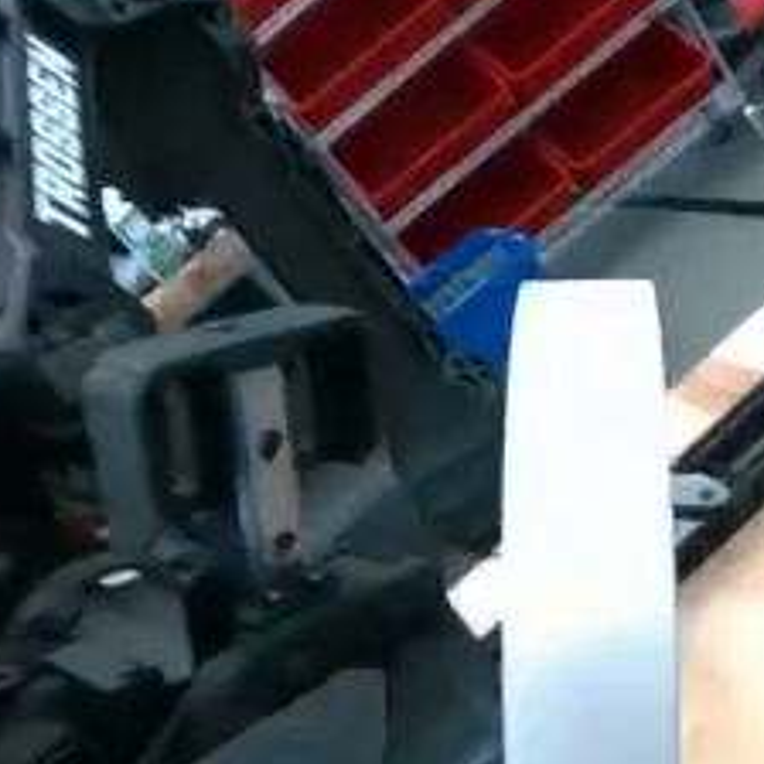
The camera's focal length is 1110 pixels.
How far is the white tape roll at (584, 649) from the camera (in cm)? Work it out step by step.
True span ≈ 1.8 cm
Edges: (502, 679), (673, 674)
Apparent span = √((673 − 502)² + (679 − 674)²) = 171 px
Distance = focal length × true span / apparent span = 1110 × 1.8 / 171 = 11.7 cm
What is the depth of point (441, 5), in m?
3.19
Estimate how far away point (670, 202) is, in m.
3.46
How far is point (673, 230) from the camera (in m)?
3.28
